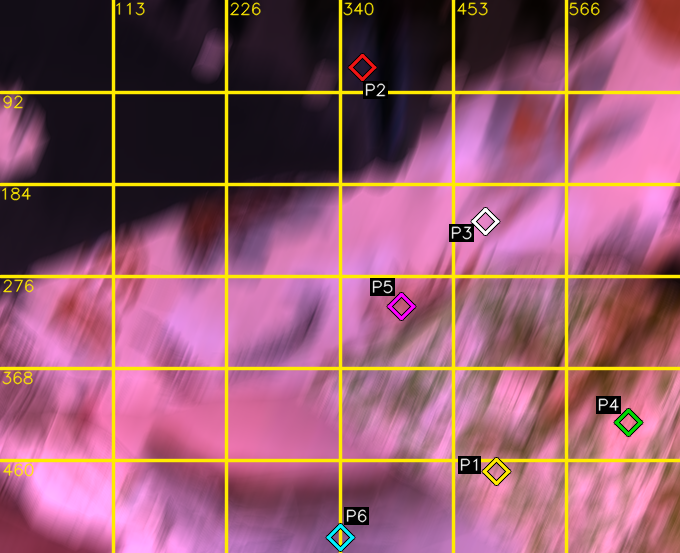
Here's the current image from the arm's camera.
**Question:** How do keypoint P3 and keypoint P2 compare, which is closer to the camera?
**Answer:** Keypoint P2.

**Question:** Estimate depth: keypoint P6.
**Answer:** 351 millimetres.

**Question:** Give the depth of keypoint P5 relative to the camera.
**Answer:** 314 millimetres.

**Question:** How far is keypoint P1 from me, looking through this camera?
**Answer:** 291 millimetres.

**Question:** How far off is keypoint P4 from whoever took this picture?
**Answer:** 174 millimetres.

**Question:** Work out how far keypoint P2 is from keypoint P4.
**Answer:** 271 millimetres.

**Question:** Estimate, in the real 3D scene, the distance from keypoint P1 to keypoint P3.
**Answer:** 249 millimetres.

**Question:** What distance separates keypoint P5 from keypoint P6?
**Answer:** 305 millimetres.

